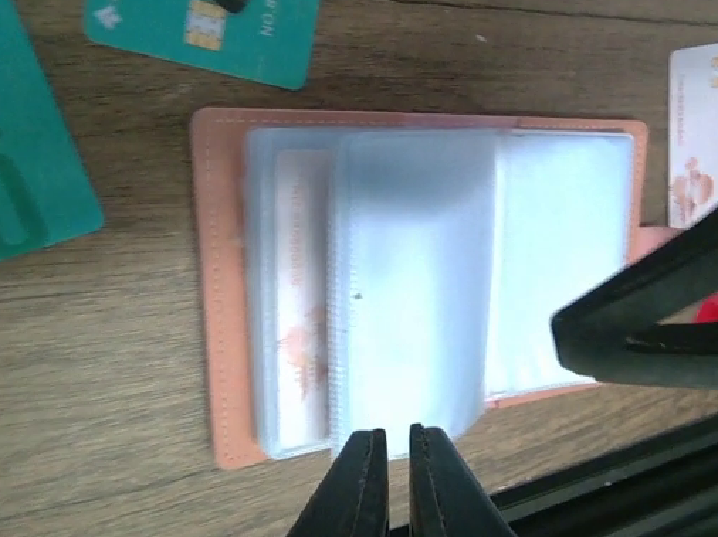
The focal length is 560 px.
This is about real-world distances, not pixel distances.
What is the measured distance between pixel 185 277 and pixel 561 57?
0.139 m

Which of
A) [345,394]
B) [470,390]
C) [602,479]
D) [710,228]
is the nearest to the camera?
[710,228]

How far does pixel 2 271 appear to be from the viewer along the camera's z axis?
14.1cm

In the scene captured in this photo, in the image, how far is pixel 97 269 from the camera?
14.8 centimetres

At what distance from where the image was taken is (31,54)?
0.428 ft

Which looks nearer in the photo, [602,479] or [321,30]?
[321,30]

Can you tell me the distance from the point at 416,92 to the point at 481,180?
0.033 meters

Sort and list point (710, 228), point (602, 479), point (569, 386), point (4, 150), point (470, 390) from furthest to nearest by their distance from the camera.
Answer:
point (602, 479)
point (569, 386)
point (470, 390)
point (4, 150)
point (710, 228)

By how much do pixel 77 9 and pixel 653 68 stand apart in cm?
18.6

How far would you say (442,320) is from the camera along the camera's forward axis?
0.166m

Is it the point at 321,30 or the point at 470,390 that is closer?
the point at 321,30

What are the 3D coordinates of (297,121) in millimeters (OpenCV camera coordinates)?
(-17, -40, 152)

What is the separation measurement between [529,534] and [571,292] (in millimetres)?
114

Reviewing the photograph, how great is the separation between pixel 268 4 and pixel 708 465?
0.957ft

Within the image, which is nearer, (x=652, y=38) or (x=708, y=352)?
(x=708, y=352)

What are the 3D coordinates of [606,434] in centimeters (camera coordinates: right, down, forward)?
(10.8, 7.2, 23.6)

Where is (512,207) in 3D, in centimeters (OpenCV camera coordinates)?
(5.1, -2.0, 18.0)

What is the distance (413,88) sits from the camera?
6.50 inches

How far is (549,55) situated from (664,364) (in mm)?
115

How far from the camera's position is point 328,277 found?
154mm

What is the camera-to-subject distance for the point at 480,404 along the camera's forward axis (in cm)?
18.7

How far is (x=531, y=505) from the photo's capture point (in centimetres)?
23.0

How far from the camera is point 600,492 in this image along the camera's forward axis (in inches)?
9.74
